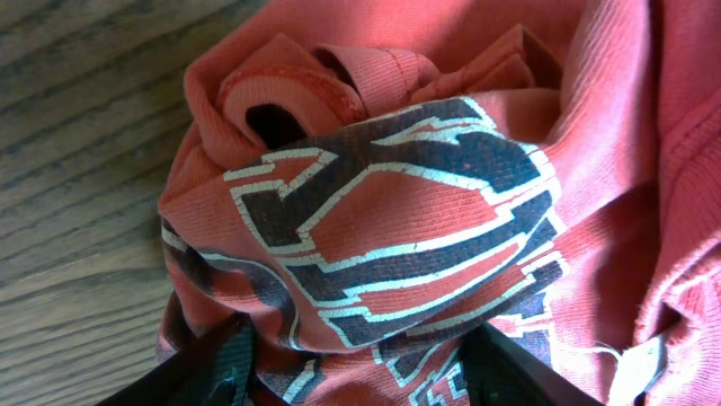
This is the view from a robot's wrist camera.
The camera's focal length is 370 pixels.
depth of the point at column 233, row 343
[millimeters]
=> 79 millimeters
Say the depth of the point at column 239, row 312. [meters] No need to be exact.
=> 0.09 meters
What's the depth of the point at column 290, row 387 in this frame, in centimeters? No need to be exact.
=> 8 centimeters
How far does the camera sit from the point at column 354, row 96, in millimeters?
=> 75 millimeters
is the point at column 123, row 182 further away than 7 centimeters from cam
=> Yes
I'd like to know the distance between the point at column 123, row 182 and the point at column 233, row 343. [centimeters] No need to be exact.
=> 6 centimeters
